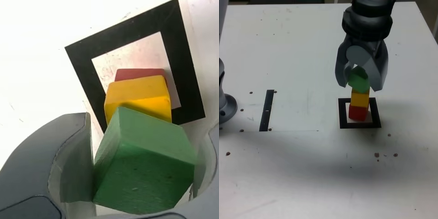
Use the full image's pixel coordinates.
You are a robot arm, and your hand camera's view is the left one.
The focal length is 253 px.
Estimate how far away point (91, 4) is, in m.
0.199
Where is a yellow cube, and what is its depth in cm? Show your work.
Location: (138, 98)
Edges: (105, 101), (170, 98)
Size in pixels = √((170 - 105)² + (101 - 98)²) = 65 px
Physical size ≈ 3.9 cm
Distance from the camera = focal length × physical size / size in pixels = 253 × 3.9 / 65 = 15.2 cm
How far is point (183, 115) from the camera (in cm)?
23.6
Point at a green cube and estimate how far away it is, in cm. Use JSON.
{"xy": [143, 161], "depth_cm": 11.0}
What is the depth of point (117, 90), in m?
0.169
